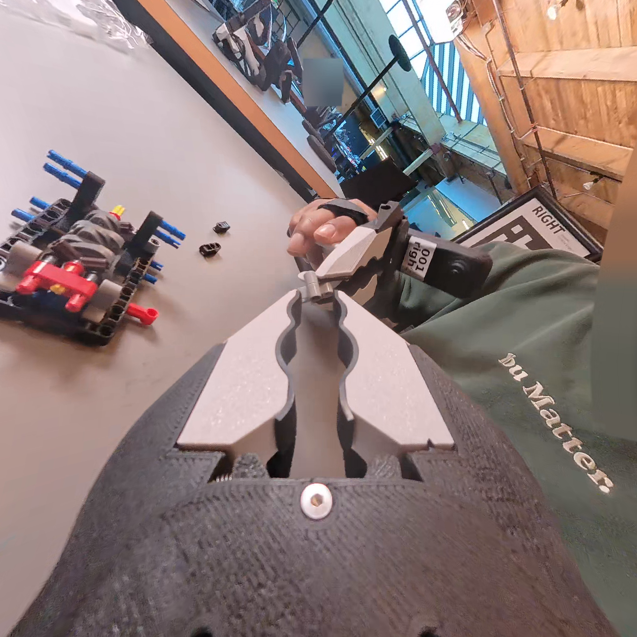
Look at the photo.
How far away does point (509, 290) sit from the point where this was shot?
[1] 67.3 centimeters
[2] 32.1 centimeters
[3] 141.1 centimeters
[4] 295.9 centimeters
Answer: 2
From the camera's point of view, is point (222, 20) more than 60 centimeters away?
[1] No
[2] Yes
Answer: 2
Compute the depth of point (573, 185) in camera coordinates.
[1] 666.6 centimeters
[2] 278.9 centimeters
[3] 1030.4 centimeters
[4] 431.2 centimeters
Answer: 4
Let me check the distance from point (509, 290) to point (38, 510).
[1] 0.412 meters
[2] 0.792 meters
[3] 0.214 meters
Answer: 1
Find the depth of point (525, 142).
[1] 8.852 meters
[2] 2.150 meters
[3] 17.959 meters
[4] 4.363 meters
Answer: 4
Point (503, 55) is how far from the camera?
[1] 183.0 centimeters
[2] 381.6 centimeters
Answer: 2
